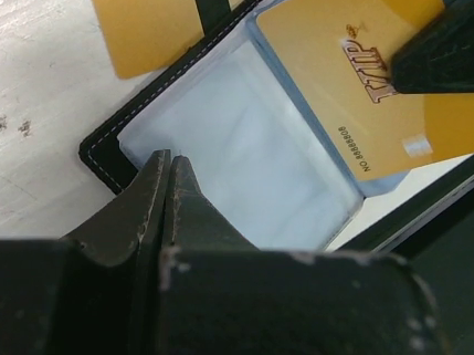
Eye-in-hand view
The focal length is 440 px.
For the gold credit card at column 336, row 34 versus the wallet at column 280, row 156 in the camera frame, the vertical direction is up.
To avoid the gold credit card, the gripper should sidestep left.
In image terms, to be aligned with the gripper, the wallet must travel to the left.
